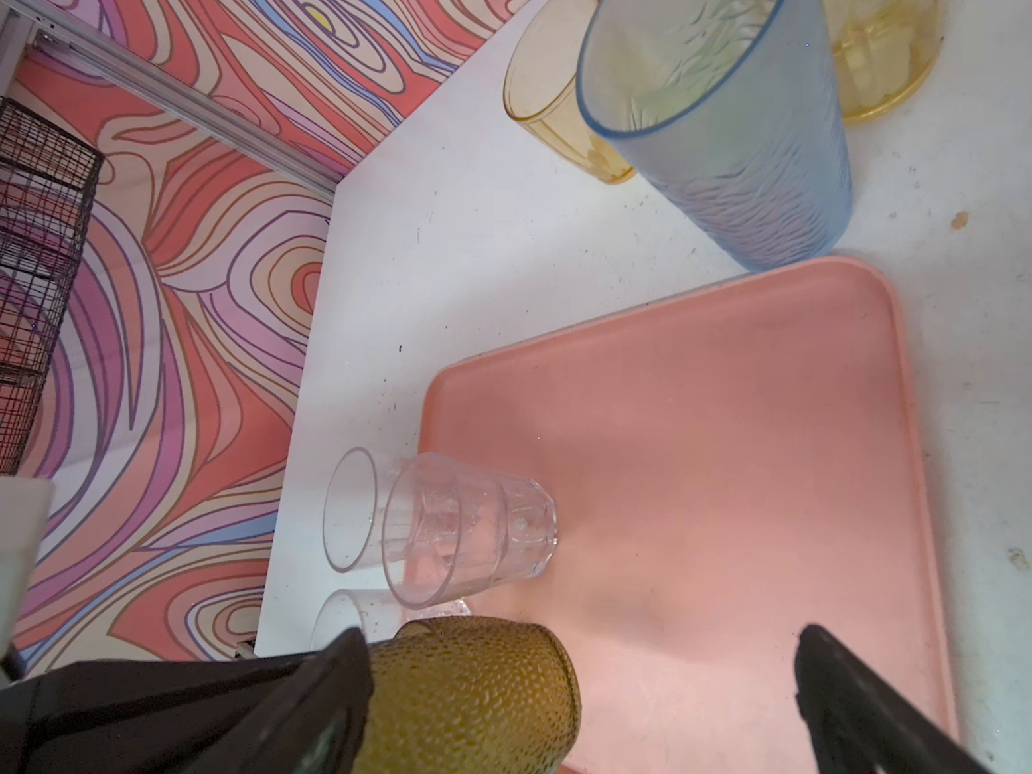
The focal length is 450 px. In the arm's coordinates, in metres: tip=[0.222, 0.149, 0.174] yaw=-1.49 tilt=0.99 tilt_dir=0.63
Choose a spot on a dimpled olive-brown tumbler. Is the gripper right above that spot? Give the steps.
Dimpled olive-brown tumbler: pixel (474, 709)
Going straight down, the gripper lands at: (790, 604)
Error right in the picture ≈ -0.078 m
Error up in the picture ≈ -0.030 m
Picture right, in the arm's axes = (cos(yaw), sin(yaw)) = (cos(-1.49), sin(-1.49)) = (0.081, -0.997)
Picture up, in the arm's axes = (-sin(yaw), cos(yaw)) = (0.997, 0.081)
Move = error right · picture right + error up · picture up = -0.078 · (0.081, -0.997) + (-0.030) · (0.997, 0.081) = (-0.036, 0.075) m
Goal = tip + move = (0.222, 0.149) + (-0.036, 0.075) = (0.186, 0.224) m
Length of the move = √((-0.036)² + 0.075²) = 0.083 m
Lined up (within 0.02 m)? 0.083 ≥ 0.02, so no
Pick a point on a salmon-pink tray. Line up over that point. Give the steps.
Salmon-pink tray: pixel (709, 421)
Going straight down, the gripper lands at: (790, 604)
Error right in the picture ≈ -0.032 m
Error up in the picture ≈ 0.090 m
Picture right, in the arm's axes = (cos(yaw), sin(yaw)) = (cos(-1.49), sin(-1.49)) = (0.081, -0.997)
Picture up, in the arm's axes = (-sin(yaw), cos(yaw)) = (0.997, 0.081)
Move = error right · picture right + error up · picture up = -0.032 · (0.081, -0.997) + 0.090 · (0.997, 0.081) = (0.087, 0.039) m
Goal = tip + move = (0.222, 0.149) + (0.087, 0.039) = (0.309, 0.188) m
Length of the move = √(0.087² + 0.039²) = 0.095 m
Lined up before moving (within 0.02 m)? 0.095 ≥ 0.02, so no
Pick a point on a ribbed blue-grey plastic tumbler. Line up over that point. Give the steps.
Ribbed blue-grey plastic tumbler: pixel (709, 92)
Going straight down, the gripper lands at: (790, 604)
Error right in the picture ≈ 0.033 m (as if seen from straight overhead; perspective puts the point's pixel left of the landing spot)
Error up in the picture ≈ 0.141 m
Picture right, in the arm's axes = (cos(yaw), sin(yaw)) = (cos(-1.49), sin(-1.49)) = (0.081, -0.997)
Picture up, in the arm's axes = (-sin(yaw), cos(yaw)) = (0.997, 0.081)
Move = error right · picture right + error up · picture up = 0.033 · (0.081, -0.997) + 0.141 · (0.997, 0.081) = (0.143, -0.021) m
Goal = tip + move = (0.222, 0.149) + (0.143, -0.021) = (0.365, 0.128) m
Length of the move = √(0.143² + (-0.021)²) = 0.145 m
Lined up before moving (within 0.02 m)? 0.145 ≥ 0.02, so no
